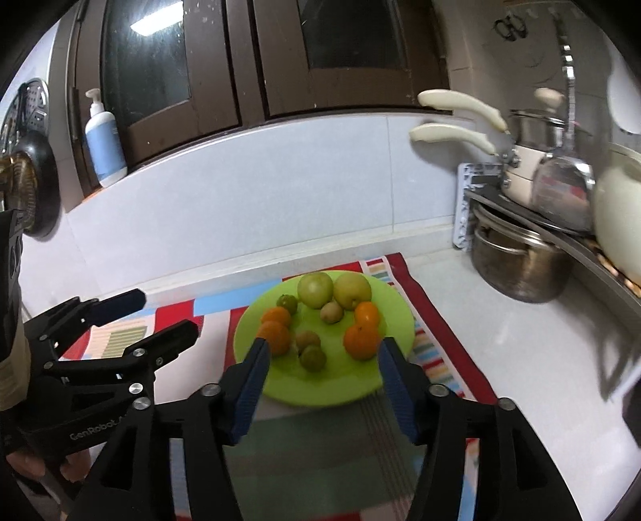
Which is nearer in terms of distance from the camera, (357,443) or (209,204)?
(357,443)

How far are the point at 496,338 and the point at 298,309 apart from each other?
0.888 ft

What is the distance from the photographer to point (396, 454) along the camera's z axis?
16.8 centimetres

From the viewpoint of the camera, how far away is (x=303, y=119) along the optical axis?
320mm

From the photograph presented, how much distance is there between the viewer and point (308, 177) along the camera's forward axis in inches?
13.41

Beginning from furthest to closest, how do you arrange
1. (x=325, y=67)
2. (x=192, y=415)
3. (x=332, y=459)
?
(x=325, y=67) → (x=332, y=459) → (x=192, y=415)

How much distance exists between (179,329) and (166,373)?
0.217 meters

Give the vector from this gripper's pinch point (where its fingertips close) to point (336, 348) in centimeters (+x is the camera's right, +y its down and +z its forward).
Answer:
(1.4, 4.8, 14.9)

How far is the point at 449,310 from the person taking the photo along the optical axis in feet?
1.005

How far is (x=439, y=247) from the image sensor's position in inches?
16.95

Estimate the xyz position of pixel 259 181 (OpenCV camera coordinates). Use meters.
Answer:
(-0.092, -0.135, 0.329)

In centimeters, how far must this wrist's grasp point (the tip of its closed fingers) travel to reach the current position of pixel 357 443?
13.1

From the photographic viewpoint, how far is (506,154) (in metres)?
0.266

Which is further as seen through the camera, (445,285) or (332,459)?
(445,285)

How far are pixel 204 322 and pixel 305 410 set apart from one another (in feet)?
0.728

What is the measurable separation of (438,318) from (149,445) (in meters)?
0.322

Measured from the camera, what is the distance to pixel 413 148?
0.340 meters

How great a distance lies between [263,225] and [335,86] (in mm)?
265

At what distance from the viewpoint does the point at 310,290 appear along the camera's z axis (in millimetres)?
320

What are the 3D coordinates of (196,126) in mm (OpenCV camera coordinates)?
(-210, -247, 314)

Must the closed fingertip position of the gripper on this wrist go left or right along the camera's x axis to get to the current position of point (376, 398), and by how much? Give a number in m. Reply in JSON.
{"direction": "right", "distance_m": 0.051}

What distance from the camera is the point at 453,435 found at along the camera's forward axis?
2.09 inches

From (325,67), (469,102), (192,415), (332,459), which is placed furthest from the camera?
(325,67)

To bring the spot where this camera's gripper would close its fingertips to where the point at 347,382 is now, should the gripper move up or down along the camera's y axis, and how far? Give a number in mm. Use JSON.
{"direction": "down", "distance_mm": 70}

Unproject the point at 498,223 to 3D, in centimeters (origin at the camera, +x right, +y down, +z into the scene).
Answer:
(23.8, -7.1, 27.0)

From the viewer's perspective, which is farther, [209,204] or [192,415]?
[209,204]

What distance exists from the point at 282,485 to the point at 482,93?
0.620m
